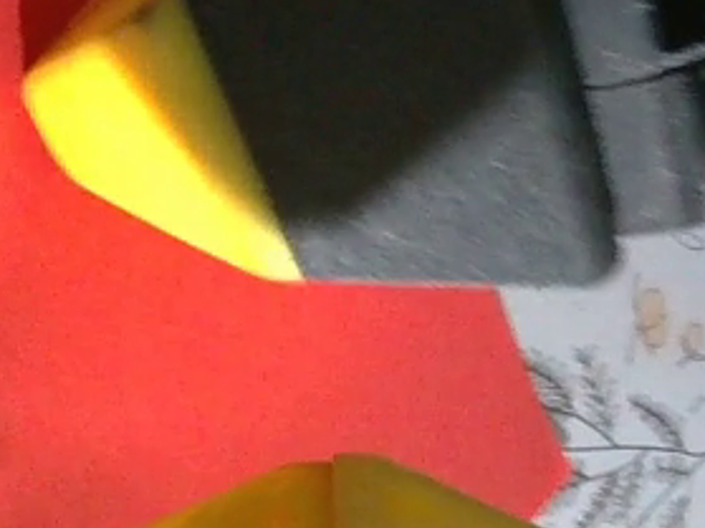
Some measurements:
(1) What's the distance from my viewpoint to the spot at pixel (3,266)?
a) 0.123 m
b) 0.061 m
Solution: a) 0.123 m
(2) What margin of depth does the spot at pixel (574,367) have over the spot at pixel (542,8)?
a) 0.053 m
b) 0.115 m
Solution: b) 0.115 m
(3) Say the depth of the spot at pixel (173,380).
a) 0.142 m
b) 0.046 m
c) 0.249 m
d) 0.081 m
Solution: a) 0.142 m
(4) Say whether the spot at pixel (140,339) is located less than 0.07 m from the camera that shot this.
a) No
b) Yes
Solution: a) No
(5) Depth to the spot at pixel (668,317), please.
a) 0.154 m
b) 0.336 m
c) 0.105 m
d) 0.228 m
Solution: d) 0.228 m
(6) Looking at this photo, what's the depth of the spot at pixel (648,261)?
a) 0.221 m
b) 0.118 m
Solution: a) 0.221 m
